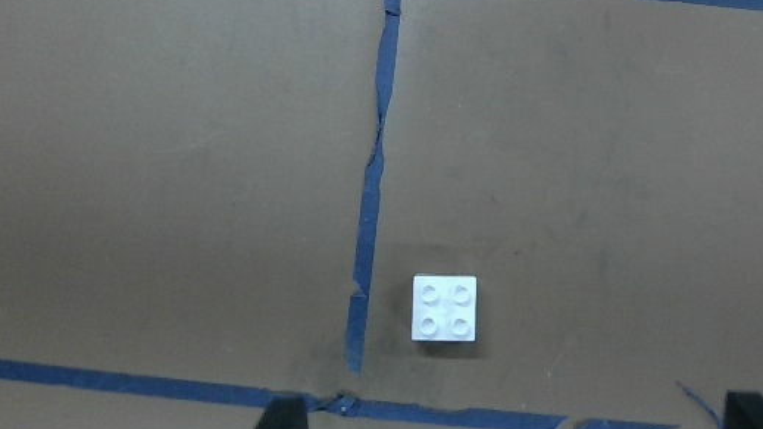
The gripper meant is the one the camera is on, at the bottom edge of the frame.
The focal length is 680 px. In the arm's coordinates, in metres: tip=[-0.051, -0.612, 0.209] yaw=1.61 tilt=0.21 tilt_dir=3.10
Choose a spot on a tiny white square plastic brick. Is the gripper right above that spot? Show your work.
Tiny white square plastic brick: pixel (444, 298)
Going straight down, the gripper lands at: (481, 322)
Gap right in the image ≈ -0.019 m
Gap up in the image ≈ 0.014 m
Image right, in the arm's axes = (cos(yaw), sin(yaw)) = (cos(1.61), sin(1.61)) = (-0.039, 0.999)
Image up, in the arm's axes = (-sin(yaw), cos(yaw)) = (-0.999, -0.039)
Move = gap right × image right + gap up × image up = -0.019 × (-0.039, 0.999) + 0.014 × (-0.999, -0.039) = (-0.013, -0.020) m
Goal = tip + move = (-0.051, -0.612) + (-0.013, -0.020) = (-0.064, -0.632) m
Length of the move = √((-0.013)² + (-0.020)²) = 0.024 m
Lined up (within 0.02 m)? 0.024 ≥ 0.02, so no
